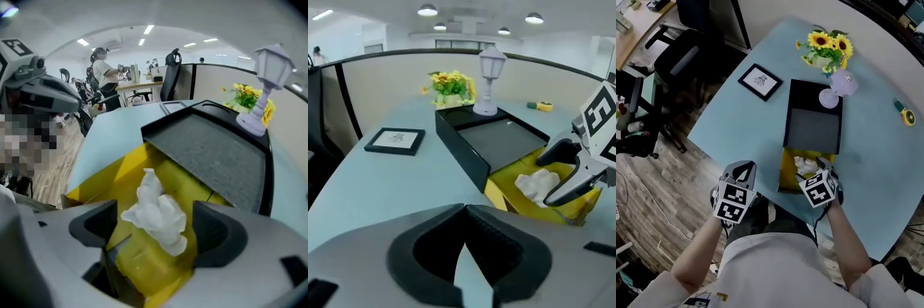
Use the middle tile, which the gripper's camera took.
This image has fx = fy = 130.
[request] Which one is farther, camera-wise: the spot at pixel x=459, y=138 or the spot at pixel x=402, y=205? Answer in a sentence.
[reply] Of the spot at pixel x=459, y=138 and the spot at pixel x=402, y=205, the camera is farther from the spot at pixel x=459, y=138.
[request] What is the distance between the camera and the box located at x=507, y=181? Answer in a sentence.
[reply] Looking through the camera, the box located at x=507, y=181 is about 24.3cm away.
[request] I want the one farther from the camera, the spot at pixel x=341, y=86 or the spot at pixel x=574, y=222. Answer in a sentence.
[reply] Between the spot at pixel x=341, y=86 and the spot at pixel x=574, y=222, the greater distance from the camera belongs to the spot at pixel x=341, y=86.
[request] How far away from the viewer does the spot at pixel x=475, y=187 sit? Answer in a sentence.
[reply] The camera sees the spot at pixel x=475, y=187 at a depth of 28.4cm.
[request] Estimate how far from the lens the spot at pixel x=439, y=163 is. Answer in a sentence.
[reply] From where the picture was taken, the spot at pixel x=439, y=163 is about 33.2cm away.
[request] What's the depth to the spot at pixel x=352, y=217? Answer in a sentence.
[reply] Looking through the camera, the spot at pixel x=352, y=217 is about 20.8cm away.
